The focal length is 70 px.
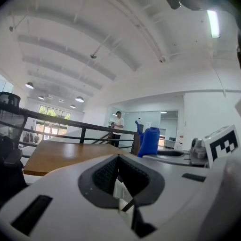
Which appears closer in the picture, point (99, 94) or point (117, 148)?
point (117, 148)

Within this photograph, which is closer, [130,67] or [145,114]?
[130,67]

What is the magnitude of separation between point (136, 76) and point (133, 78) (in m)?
0.173

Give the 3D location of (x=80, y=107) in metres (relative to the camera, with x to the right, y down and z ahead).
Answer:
(-3.682, -1.151, 5.903)

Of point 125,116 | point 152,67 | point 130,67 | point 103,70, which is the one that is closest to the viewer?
point 152,67

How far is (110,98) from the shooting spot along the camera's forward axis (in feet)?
11.361

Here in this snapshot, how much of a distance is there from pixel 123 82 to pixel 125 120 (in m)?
2.576

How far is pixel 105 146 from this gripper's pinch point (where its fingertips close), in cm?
99.6

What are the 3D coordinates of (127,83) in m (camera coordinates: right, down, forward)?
(0.317, -1.549, 2.780)

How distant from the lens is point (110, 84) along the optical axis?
3744 mm

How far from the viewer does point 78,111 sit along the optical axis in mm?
5858

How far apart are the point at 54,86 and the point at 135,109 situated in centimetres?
606.3

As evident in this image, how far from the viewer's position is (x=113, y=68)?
2865mm

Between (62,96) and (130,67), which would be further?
(62,96)

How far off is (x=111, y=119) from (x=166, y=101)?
327.4 cm

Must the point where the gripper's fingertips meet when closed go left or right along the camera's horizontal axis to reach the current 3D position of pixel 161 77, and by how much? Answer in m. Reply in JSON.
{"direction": "right", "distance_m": 1.223}

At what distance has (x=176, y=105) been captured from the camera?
2.882 m

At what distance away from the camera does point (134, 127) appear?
434.9 centimetres

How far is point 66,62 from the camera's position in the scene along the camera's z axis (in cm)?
229.3

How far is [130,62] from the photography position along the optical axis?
90.57 inches

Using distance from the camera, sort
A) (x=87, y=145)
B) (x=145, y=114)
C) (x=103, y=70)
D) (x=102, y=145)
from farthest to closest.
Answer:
(x=145, y=114) > (x=103, y=70) > (x=102, y=145) > (x=87, y=145)

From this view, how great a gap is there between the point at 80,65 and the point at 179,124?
5.330 m

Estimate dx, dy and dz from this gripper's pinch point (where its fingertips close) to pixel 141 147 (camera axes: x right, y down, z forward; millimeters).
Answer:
(46, 7, 42)

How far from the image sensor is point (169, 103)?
10.244ft

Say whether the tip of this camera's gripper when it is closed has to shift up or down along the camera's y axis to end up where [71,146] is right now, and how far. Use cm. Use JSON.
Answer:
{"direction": "down", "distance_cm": 24.3}

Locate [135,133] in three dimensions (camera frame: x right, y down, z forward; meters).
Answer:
(0.414, 0.337, 1.892)

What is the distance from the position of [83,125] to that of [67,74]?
407.2 centimetres
